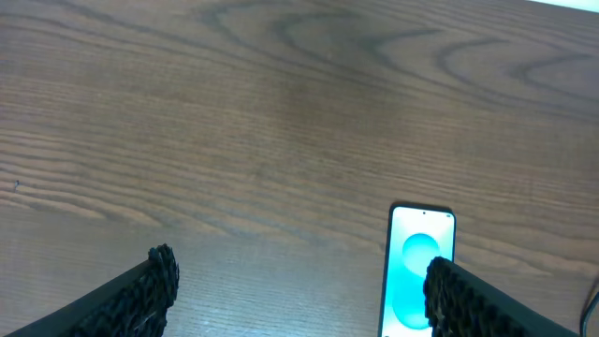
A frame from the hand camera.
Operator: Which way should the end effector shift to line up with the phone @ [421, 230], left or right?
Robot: Right
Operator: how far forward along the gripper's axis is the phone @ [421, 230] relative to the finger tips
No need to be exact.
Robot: 21 cm
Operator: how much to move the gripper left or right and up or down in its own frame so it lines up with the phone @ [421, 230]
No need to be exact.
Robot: Right: 14 cm; down: 14 cm
